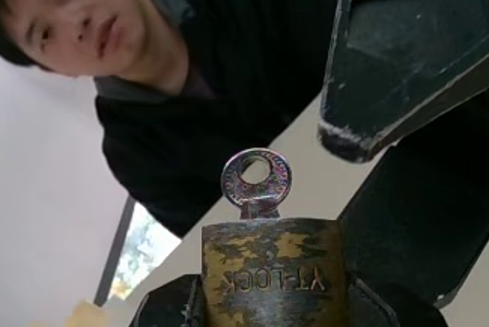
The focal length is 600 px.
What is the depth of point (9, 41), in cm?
81.7
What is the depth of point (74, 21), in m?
0.801
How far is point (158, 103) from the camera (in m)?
0.881
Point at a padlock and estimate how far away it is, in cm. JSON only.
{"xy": [273, 290], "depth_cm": 9.4}
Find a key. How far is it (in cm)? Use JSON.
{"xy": [258, 183], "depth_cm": 11.3}
